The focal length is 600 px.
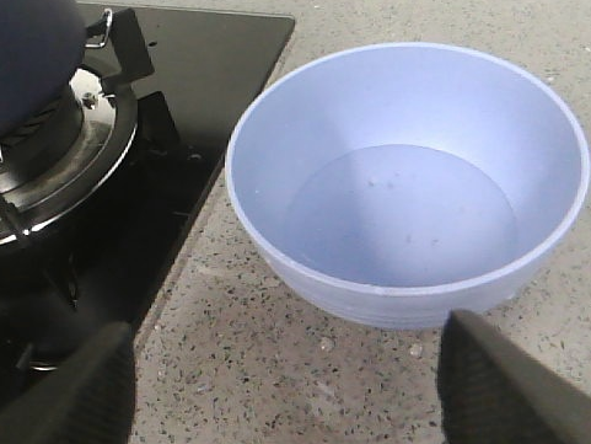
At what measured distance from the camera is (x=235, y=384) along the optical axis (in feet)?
0.90

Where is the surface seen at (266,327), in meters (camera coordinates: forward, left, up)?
(0.290, 0.014, -0.050)

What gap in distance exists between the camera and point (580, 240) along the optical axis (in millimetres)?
301

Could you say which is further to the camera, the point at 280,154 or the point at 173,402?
the point at 280,154

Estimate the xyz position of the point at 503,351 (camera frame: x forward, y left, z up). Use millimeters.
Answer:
(96, -33, -20)

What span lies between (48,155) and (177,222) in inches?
3.55

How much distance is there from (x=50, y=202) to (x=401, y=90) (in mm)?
205

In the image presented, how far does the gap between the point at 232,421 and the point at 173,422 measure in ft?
0.09

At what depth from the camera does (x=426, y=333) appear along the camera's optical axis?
0.914 ft

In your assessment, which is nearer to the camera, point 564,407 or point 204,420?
point 564,407

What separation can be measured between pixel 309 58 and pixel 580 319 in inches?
9.79

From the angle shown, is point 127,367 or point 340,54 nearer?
point 127,367

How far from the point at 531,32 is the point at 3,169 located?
1.143 ft

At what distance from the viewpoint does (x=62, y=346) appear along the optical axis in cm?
29.3

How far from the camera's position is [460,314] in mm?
113

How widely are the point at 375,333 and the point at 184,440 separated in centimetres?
9.6

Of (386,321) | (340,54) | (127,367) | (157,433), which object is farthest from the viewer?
(340,54)

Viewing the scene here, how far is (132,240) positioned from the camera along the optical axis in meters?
0.33

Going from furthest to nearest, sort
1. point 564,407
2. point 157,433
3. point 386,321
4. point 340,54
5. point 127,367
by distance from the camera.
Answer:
point 340,54 > point 157,433 > point 386,321 > point 127,367 > point 564,407

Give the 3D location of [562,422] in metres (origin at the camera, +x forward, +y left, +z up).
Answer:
(0.077, -0.033, -0.025)

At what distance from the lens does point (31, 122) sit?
1.098 feet

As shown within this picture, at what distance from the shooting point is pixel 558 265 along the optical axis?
0.29 meters

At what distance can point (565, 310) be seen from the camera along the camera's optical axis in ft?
0.91
